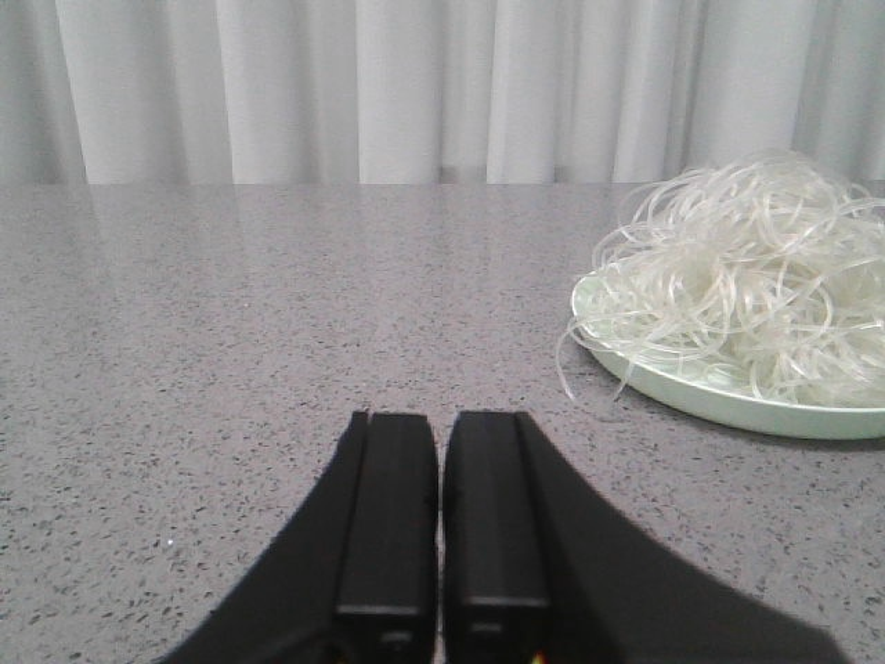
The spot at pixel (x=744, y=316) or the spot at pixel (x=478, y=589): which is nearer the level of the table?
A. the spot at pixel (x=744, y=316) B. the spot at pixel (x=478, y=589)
A.
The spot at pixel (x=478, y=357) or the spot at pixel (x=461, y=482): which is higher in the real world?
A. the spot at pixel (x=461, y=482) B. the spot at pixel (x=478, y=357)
A.
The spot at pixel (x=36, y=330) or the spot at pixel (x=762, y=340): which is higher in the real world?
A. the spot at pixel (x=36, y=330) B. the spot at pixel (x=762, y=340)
B.
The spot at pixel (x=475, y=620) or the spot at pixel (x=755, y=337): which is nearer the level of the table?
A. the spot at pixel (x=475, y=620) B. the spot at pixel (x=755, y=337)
B.
